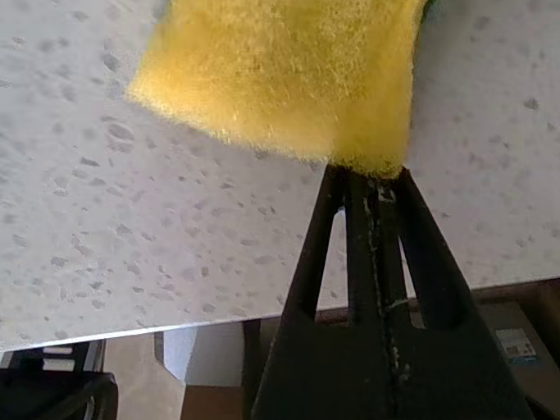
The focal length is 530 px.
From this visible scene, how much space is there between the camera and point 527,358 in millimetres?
1239

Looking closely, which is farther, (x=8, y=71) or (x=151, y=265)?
(x=151, y=265)

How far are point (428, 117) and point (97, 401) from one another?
776 mm

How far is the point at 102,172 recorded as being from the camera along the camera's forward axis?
130mm

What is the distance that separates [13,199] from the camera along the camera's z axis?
0.440 feet

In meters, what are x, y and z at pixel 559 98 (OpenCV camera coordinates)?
(0.067, -0.027, 0.122)

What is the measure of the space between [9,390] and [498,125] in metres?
0.79

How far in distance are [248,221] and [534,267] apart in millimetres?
84

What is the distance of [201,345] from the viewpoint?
109.8cm

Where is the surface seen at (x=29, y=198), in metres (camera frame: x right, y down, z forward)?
(-0.062, -0.003, 0.134)

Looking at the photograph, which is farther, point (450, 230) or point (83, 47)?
point (450, 230)

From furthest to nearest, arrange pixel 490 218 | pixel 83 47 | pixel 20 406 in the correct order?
1. pixel 20 406
2. pixel 490 218
3. pixel 83 47

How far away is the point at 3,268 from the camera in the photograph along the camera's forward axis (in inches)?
5.73

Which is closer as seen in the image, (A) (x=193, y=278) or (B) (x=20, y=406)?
(A) (x=193, y=278)

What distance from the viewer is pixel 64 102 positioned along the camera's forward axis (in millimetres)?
121

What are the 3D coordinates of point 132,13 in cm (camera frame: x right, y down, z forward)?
(-3.1, -4.1, 11.0)

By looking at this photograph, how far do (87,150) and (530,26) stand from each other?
0.11m

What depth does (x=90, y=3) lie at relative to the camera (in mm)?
109

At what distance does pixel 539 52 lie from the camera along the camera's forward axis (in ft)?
0.38

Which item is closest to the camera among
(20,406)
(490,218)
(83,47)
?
(83,47)

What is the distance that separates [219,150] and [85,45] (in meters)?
0.04

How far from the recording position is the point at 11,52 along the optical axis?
0.374ft

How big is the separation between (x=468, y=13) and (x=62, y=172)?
0.10 meters
